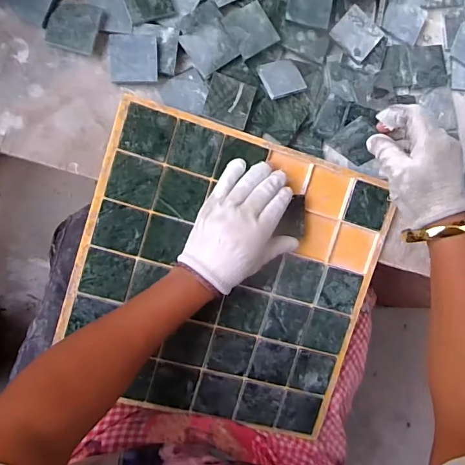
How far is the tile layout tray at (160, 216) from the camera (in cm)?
44.4
